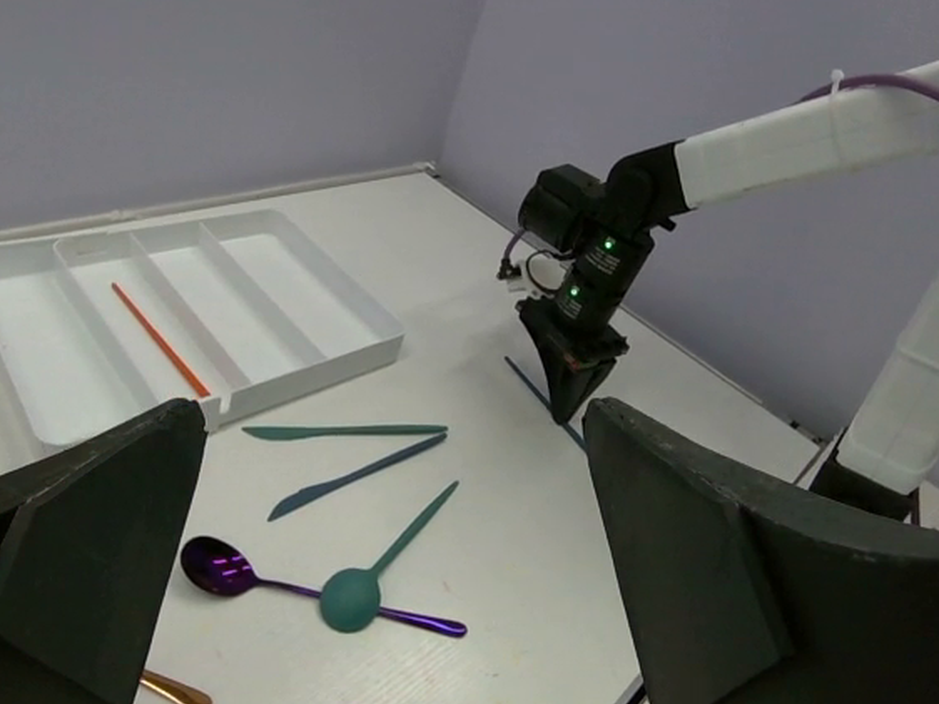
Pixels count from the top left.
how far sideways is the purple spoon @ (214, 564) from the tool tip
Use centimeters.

13.1 centimeters left.

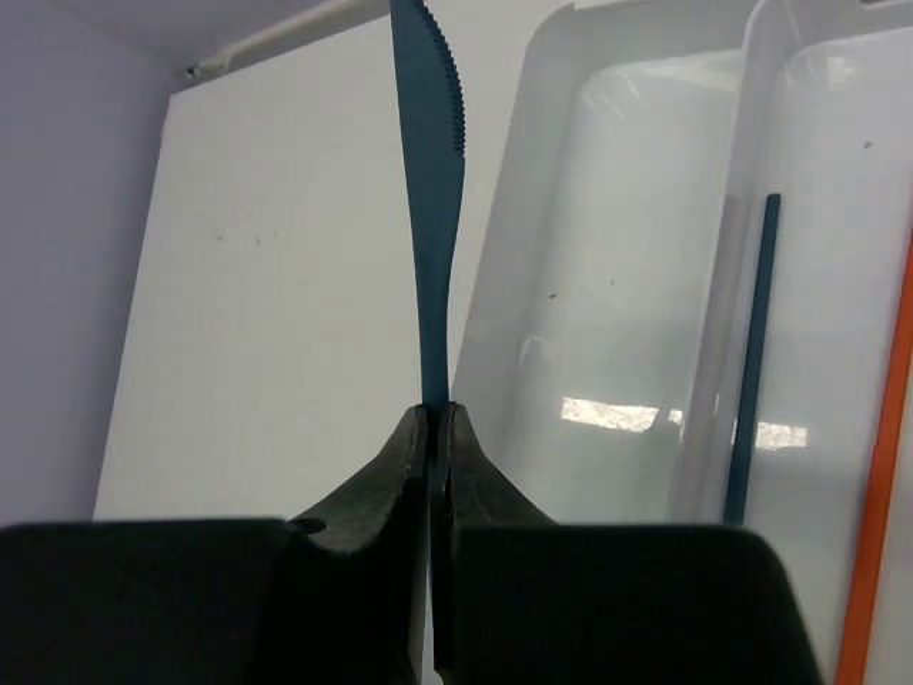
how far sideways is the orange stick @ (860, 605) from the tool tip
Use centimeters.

11.7 centimeters right.

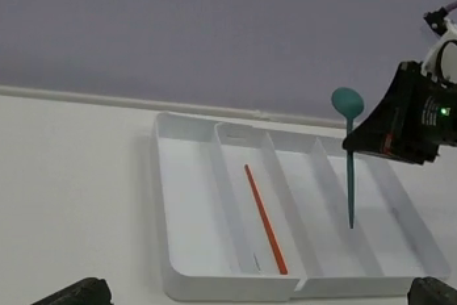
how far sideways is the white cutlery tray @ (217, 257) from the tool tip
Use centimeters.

6.0 centimeters left.

